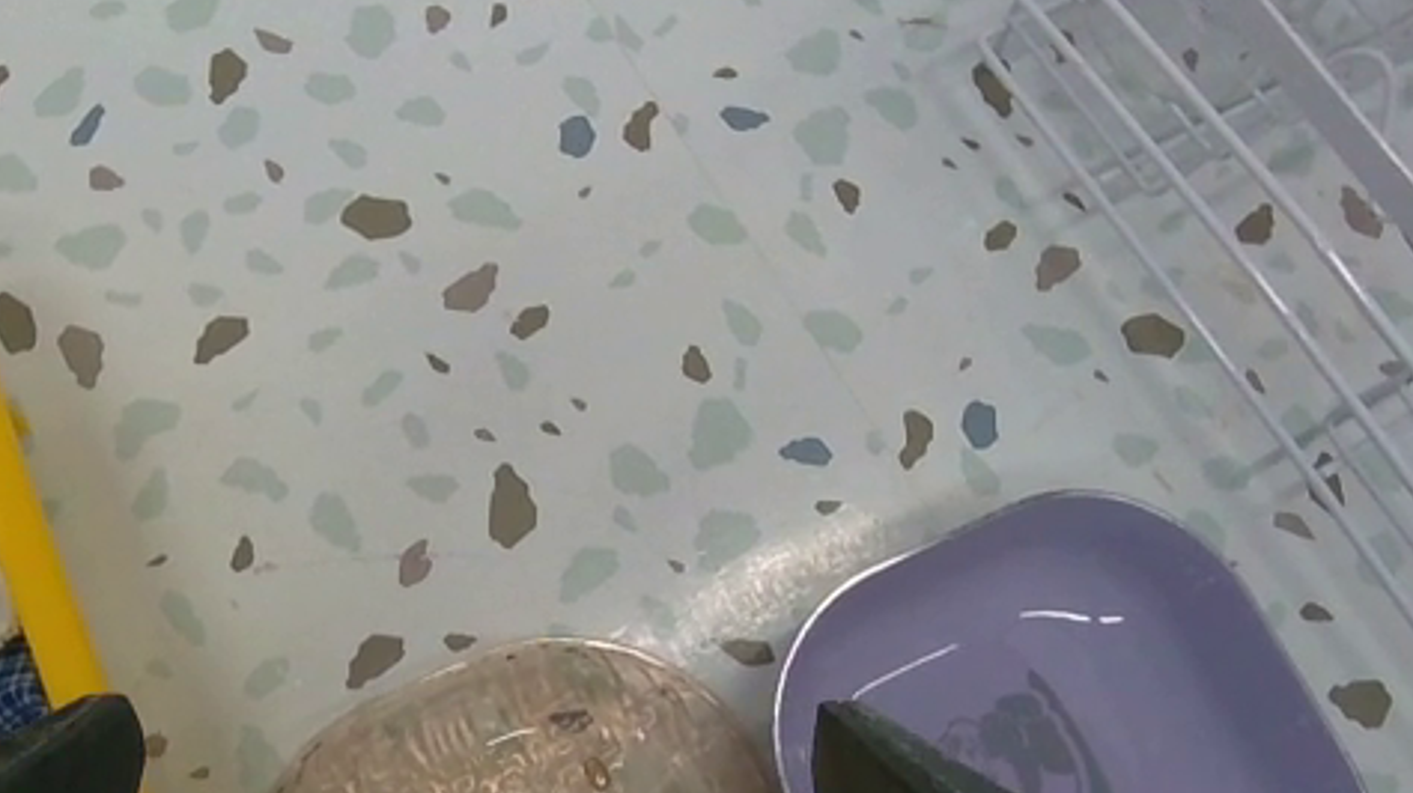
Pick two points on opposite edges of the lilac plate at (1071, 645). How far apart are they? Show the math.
Real span ≈ 14.5 cm
Edge pixels: (791, 651), (1328, 728)
Span in pixels = √((1328 − 791)² + (728 − 651)²) = 542 px
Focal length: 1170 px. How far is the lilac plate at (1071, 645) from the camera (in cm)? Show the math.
Distance = focal length × real span / span in pixels = 1170 × 14.5 / 542 = 31.3 cm
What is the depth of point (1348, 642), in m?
0.351
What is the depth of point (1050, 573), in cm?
33.4
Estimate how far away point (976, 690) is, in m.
0.333
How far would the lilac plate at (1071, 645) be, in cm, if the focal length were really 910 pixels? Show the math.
Distance = focal length × real span / span in pixels = 910 × 14.5 / 542 = 24.3 cm
